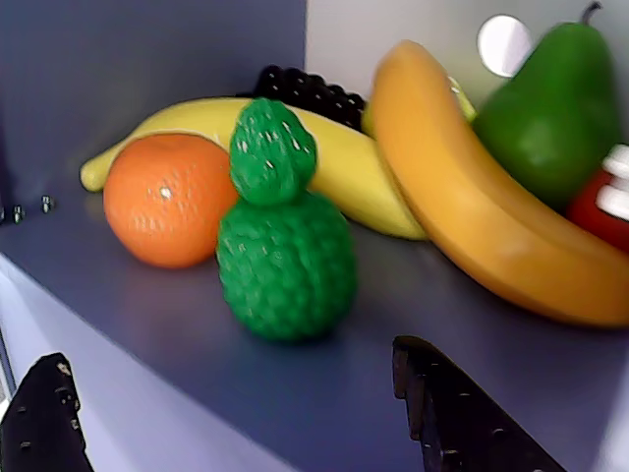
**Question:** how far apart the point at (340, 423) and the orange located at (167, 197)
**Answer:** 10.0 centimeters

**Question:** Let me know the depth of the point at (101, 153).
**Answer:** 30.6 centimeters

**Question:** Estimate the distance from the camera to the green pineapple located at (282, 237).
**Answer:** 17.9 centimeters

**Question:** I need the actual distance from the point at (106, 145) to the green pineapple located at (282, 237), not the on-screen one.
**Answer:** 16.9 centimeters

